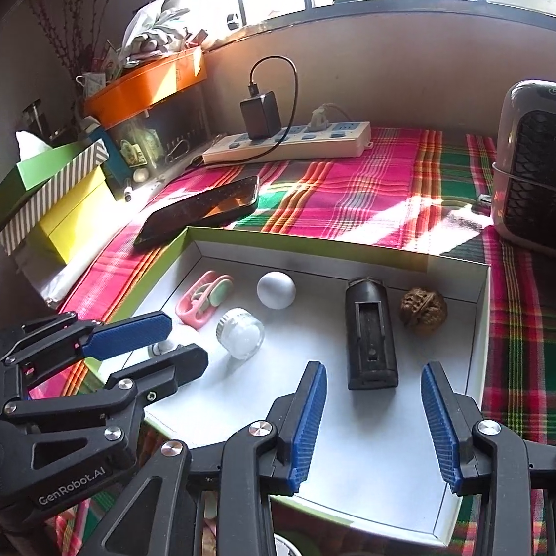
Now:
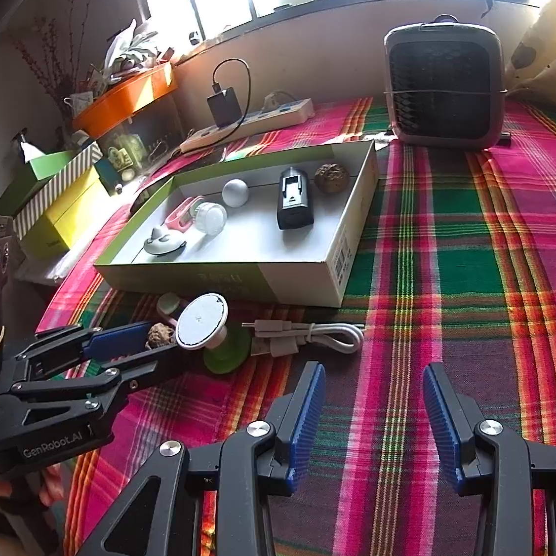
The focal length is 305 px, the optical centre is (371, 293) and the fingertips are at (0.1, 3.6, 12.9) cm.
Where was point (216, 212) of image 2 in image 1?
[250, 332]
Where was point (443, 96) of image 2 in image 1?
out of view
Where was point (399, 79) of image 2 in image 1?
[523, 160]
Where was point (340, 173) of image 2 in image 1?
[439, 311]
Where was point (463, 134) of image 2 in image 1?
out of view
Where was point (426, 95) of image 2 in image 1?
[550, 193]
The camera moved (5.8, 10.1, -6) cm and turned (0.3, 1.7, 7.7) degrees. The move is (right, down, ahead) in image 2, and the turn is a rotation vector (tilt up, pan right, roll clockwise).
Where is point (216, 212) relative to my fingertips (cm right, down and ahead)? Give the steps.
Match in image 1: (250, 332)
Lens distortion: too large to triangulate
Depth by eye ~ 22.7 cm
Right of the camera ~ -13.1 cm
Down from the camera ~ -6.9 cm
Offset = (right, down, depth) - fingertips = (-13.1, -6.9, 22.7) - (0.1, 3.6, 12.9) = (-13.2, -10.5, 9.8) cm
If I closed now, would that point be between the fingertips? no
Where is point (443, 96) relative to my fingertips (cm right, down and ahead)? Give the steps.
Match in image 1: out of view, so can't triangulate
Depth by eye ~ 23.2 cm
Right of the camera ~ 6.6 cm
Down from the camera ~ -18.1 cm
Offset = (right, down, depth) - fingertips = (6.6, -18.1, 23.2) - (0.1, 3.6, 12.9) = (6.5, -21.7, 10.3) cm
If I closed now, would that point be between the fingertips? no
